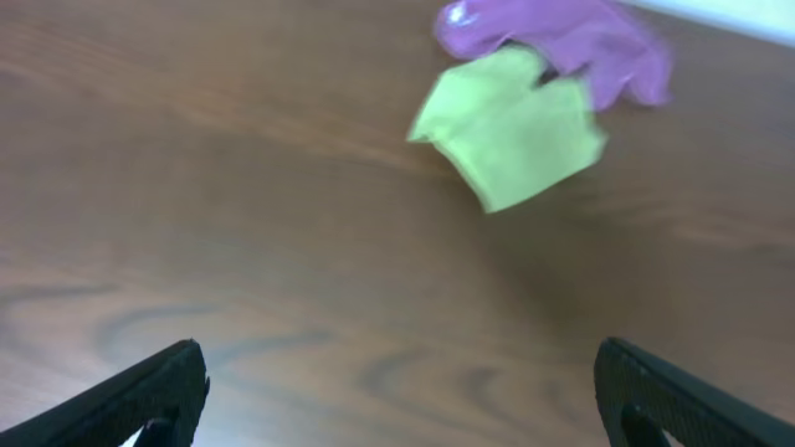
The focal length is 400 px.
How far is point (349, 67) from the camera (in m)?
0.471
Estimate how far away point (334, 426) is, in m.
0.346
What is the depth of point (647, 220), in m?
0.452
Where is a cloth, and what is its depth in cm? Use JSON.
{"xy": [517, 135], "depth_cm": 41.7}
